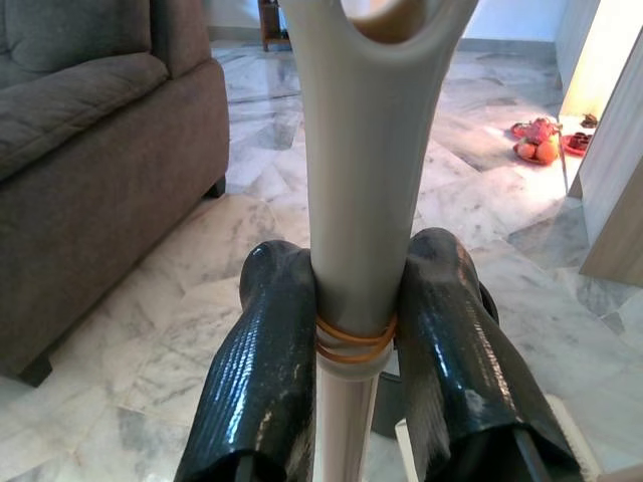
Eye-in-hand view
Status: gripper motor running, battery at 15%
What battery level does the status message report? The battery level is 15%.
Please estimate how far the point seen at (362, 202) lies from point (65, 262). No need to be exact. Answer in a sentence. The distance from the point seen at (362, 202) to point (65, 262) is 953 millimeters.
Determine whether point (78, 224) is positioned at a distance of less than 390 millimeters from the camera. No.
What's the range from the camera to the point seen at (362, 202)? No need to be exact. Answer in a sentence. The point seen at (362, 202) appears at a camera distance of 70 millimeters.
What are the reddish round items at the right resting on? They are in a red dish on the floor.
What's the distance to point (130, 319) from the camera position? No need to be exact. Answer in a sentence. Point (130, 319) appears at a camera distance of 1022 millimeters.
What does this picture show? A gripper with two dark fingers is around a pale handle in a room with a marble-look floor, a sofa on the left and some reddish round items on the floor at the right.
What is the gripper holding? A pale, cream-coloured handle
